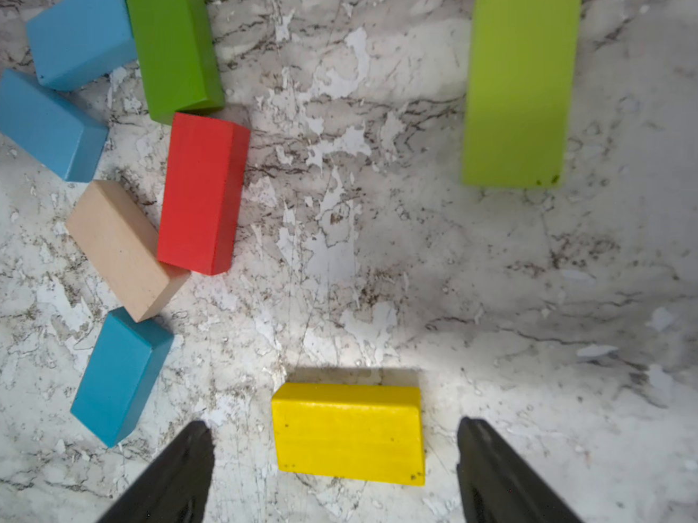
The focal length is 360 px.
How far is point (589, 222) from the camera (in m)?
0.12
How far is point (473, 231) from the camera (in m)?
0.14
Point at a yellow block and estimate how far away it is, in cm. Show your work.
Pixel: (347, 430)
Endpoints: (274, 431), (421, 436)
Apparent size = √((421 - 274)² + (436 - 431)²) = 147 px
True size ≈ 6.0 cm
Depth = focal length × true size / apparent size = 360 × 6.0 / 147 = 14.7 cm
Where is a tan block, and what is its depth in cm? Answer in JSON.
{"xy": [110, 228], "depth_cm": 16.4}
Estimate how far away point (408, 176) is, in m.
0.14
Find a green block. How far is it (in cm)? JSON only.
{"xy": [527, 10], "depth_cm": 11.1}
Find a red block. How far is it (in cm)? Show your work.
Pixel: (205, 167)
Endpoints: (165, 189), (239, 200)
Apparent size = √((239 - 165)² + (200 - 189)²) = 75 px
True size ≈ 3.2 cm
Depth = focal length × true size / apparent size = 360 × 3.2 / 75 = 15.4 cm
